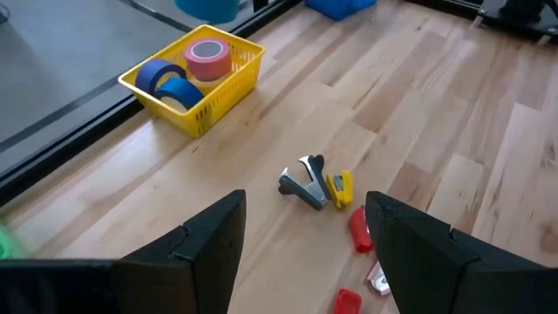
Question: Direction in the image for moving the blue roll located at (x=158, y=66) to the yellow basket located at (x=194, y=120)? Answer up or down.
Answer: Down

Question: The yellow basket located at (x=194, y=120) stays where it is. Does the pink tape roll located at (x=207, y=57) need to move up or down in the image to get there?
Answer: Down

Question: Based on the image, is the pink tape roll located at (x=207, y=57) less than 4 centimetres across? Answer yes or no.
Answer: No

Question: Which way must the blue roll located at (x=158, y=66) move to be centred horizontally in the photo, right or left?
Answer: Right

